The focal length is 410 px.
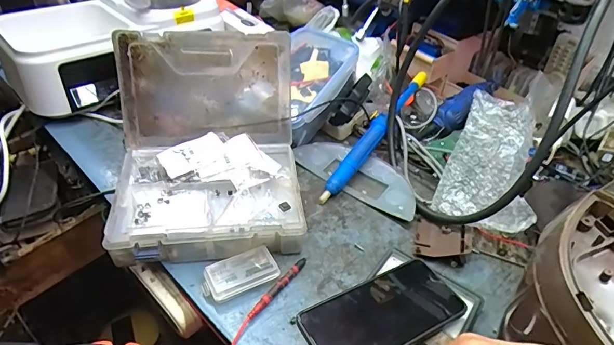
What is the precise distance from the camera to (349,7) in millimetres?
830

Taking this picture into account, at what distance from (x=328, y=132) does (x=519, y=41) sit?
17.53 inches

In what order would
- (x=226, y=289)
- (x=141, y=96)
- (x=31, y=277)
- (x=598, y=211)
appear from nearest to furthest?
(x=598, y=211), (x=226, y=289), (x=141, y=96), (x=31, y=277)

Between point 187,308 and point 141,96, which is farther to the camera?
point 141,96

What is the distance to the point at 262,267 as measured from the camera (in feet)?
1.579

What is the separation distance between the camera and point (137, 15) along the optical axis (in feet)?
2.034

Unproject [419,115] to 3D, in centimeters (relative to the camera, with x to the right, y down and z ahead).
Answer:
(21.5, -11.0, 78.4)

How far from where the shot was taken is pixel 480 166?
558 mm

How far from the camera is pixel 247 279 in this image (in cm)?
46.9

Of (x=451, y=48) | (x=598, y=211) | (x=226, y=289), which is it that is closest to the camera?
(x=598, y=211)

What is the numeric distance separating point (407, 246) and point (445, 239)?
2.03 inches

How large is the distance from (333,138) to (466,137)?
233 millimetres

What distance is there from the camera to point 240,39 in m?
0.560

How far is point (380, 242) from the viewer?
55.5 centimetres

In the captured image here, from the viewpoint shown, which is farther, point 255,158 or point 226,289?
point 255,158

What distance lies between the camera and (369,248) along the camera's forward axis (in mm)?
547

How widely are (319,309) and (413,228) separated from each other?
0.231 meters

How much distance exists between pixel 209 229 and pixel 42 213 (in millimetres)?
347

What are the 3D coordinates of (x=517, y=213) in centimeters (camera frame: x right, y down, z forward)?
(27.3, 5.4, 53.2)

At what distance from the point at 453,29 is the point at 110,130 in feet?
2.178

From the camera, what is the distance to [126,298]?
30.02 inches

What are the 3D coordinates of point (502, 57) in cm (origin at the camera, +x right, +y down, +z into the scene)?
(38.7, -22.8, 81.0)

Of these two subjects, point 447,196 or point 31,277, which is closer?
point 447,196
